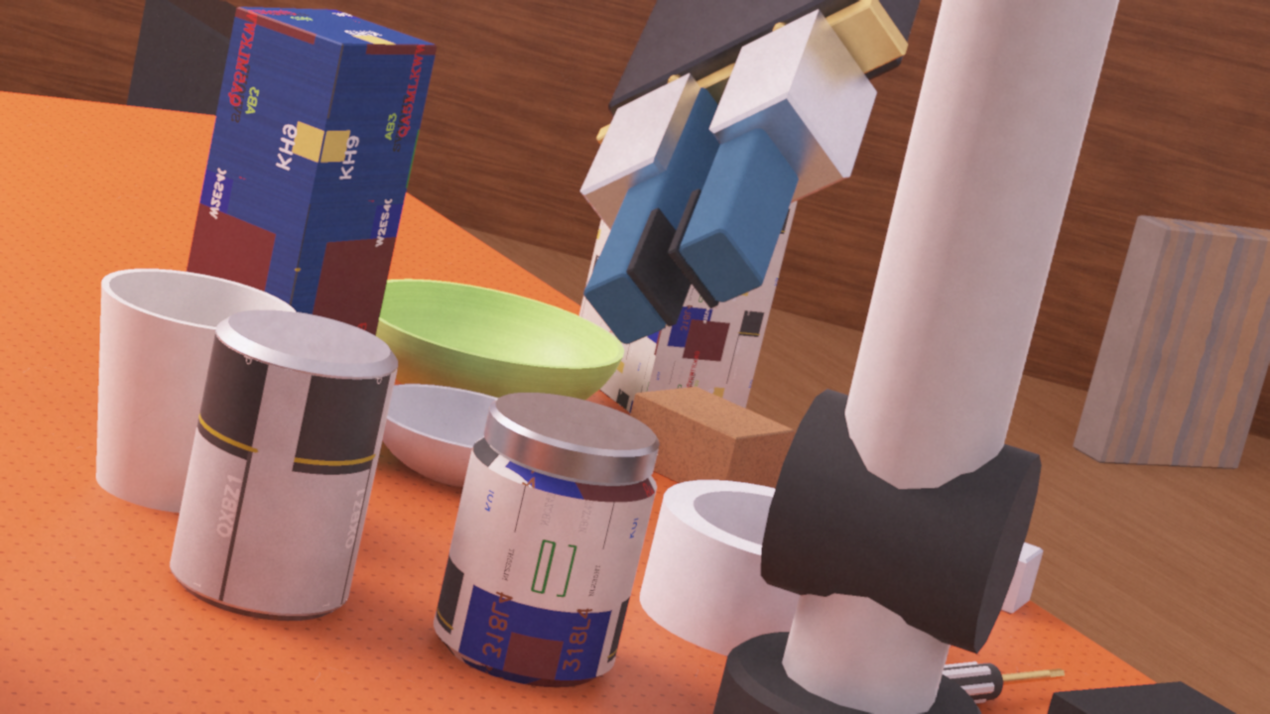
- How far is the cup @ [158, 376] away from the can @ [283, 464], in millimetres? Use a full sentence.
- In the real scene, the cup @ [158, 376] and the can @ [283, 464] are separated by 116 millimetres, point to point.
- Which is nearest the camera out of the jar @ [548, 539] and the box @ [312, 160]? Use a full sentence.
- Depth-wise, of the jar @ [548, 539] and the box @ [312, 160], the nearer is the jar.
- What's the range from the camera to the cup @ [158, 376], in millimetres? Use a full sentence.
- The range from the camera to the cup @ [158, 376] is 1149 millimetres.
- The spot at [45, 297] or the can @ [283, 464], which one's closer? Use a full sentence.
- For the can @ [283, 464] versus the spot at [45, 297], closer to the camera is the can @ [283, 464].
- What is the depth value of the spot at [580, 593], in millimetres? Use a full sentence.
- The range from the camera to the spot at [580, 593] is 1064 millimetres.
